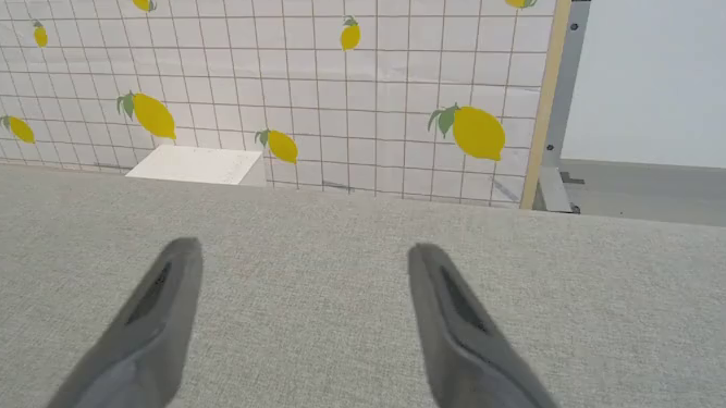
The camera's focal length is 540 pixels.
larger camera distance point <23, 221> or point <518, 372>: point <23, 221>
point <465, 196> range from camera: 36.8 inches
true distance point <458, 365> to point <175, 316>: 1.8 inches
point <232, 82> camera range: 35.9 inches
